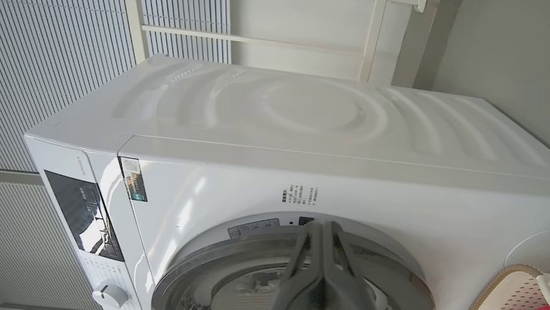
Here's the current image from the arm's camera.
Question: For the point at (204, 274) and the point at (345, 63), which is farther from the camera?
Answer: point at (345, 63)

Question: Is the separation between the point at (414, 240) and the camera under 23 centimetres?
Answer: No

Question: Distance of the point at (539, 139) from the lens (centimetres)?
Answer: 61.8

Question: What depth does the camera see the point at (453, 5) at (centimetres)?
Answer: 110.5

Question: Guess how far the point at (424, 197) is from the lens. (in centimetres)
Answer: 43.1

Question: Please tell me the depth of the point at (467, 203) as seen from the camera. (in centimetres)
Answer: 42.9

Question: Distance between the point at (467, 203) and the point at (539, 139) please
(in centimetres)
Answer: 36.7

